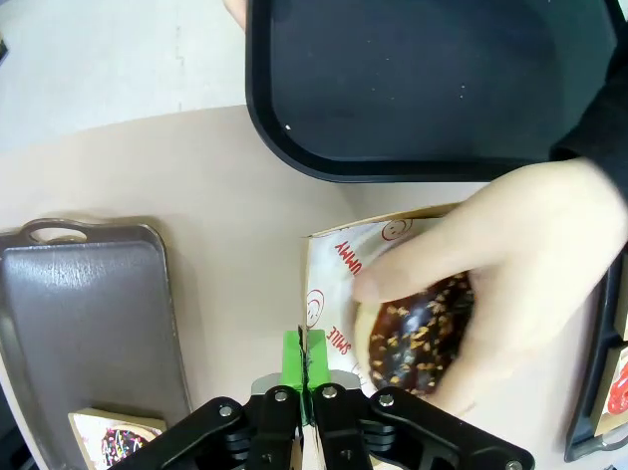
The distance from the camera to the spot at 52,22 is 12.2 in.
From the camera, the spot at 563,380 is more distant than the spot at 408,309 by 7.7 in.
Measured from the camera, the paper-lined cardboard box near 334,263 is 5.9 in away.
